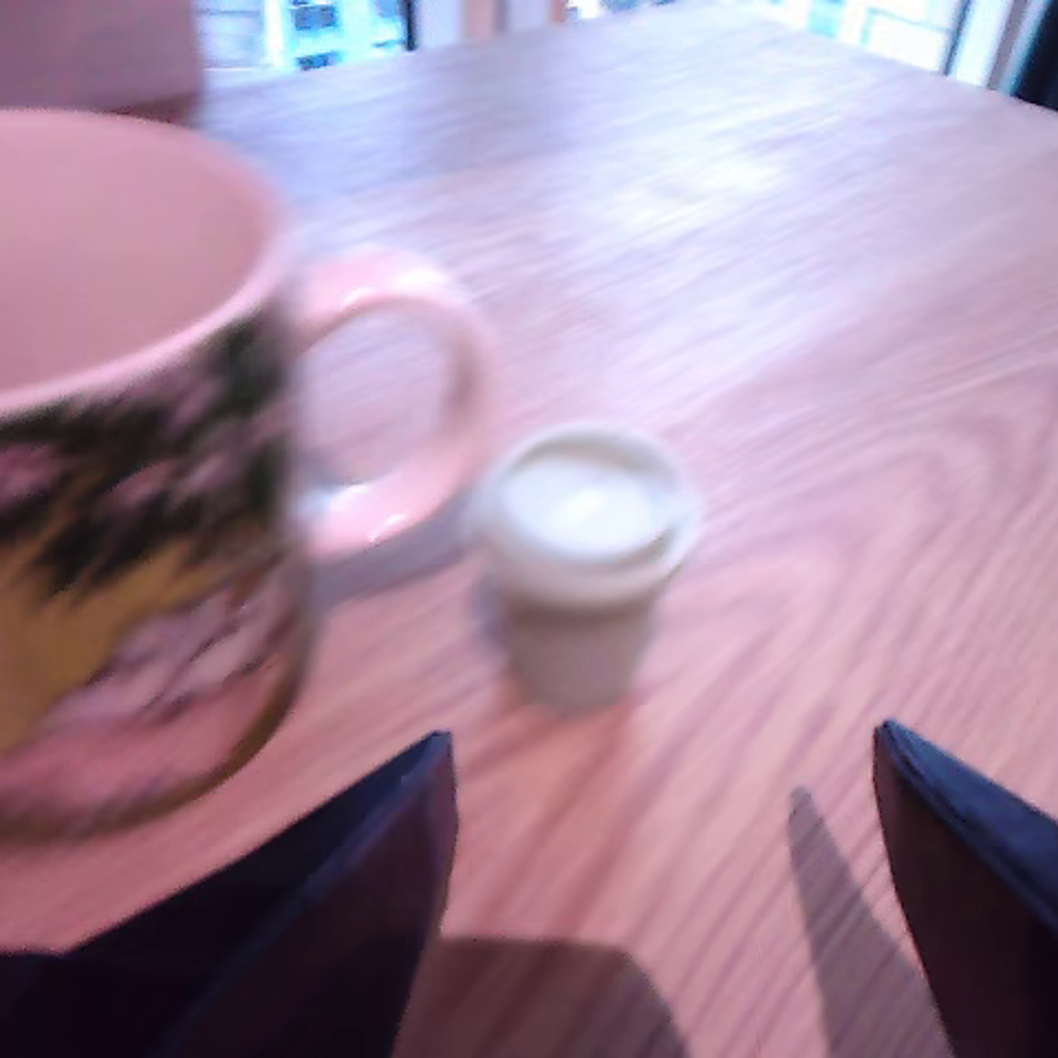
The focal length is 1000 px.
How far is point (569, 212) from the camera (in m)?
0.342
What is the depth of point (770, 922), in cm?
15.1
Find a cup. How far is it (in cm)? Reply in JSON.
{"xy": [115, 318], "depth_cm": 16.7}
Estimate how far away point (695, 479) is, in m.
0.233
